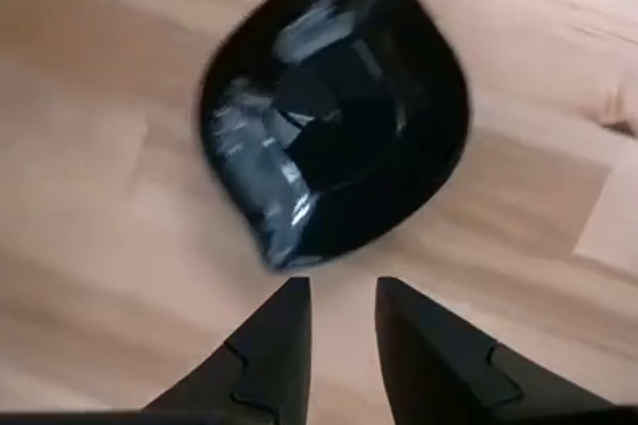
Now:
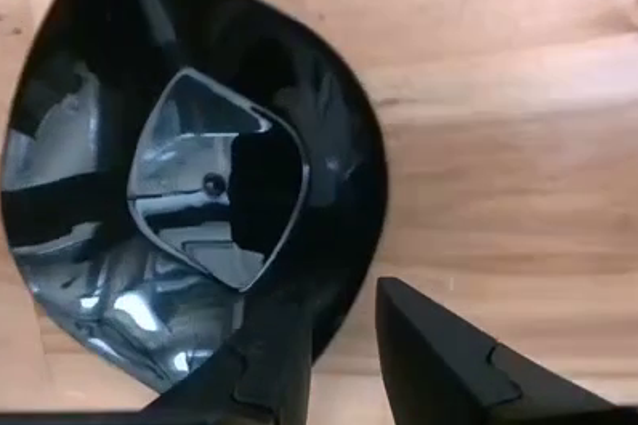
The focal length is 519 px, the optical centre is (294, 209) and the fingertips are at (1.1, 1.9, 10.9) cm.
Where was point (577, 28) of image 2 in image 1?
[571, 108]
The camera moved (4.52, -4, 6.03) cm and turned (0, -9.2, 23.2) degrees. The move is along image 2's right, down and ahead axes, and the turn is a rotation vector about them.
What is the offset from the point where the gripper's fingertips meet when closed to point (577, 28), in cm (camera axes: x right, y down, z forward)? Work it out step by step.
In image 1: (571, 108)
Lens distortion: small
Without the rotation = (571, 108) rotated by (0, 9.2, -23.2) degrees = (615, -31)
Parallax in y = -31 - 28 = -59 px
Pixels from centre = -31 - 209 = -240 px
Depth = (focal length * move down - pixels from centre * move ahead) / parallax = (519 * (-4) - (-240) * 6.03) / (-59) = (-2076 - (-1447.2)) / (-59) = -628.8 / (-59) = 10.7 cm
Right of the camera = (x - centre x) * depth / focal length = (577 - 294) * 10.7 / 519 = 5.8 cm
Down from the camera = (y - centre y) * depth / focal length = (28 - 209) * 10.7 / 519 = -3.7 cm
From the fingertips = (right, down, depth) - fingertips = (5.8, -3.7, 10.7) - (1.1, 1.9, 10.9) = (4.7, -5.6, -0.2) cm
Would the fingertips close on that exact spot? no
